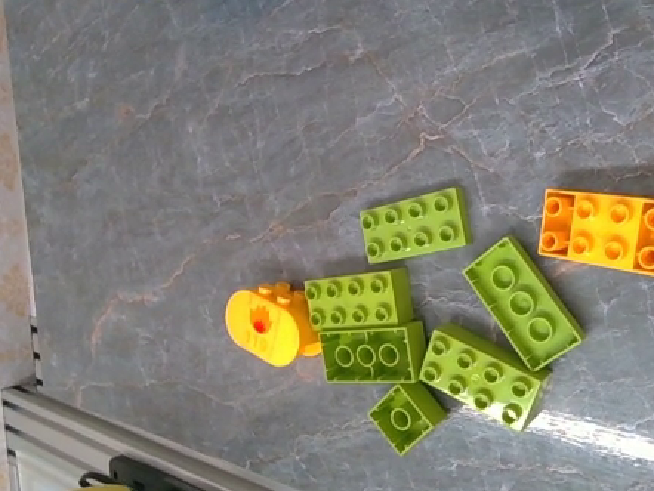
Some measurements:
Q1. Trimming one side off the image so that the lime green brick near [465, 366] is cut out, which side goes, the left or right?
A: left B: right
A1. B: right

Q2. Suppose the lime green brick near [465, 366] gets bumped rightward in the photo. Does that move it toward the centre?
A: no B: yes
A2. A: no

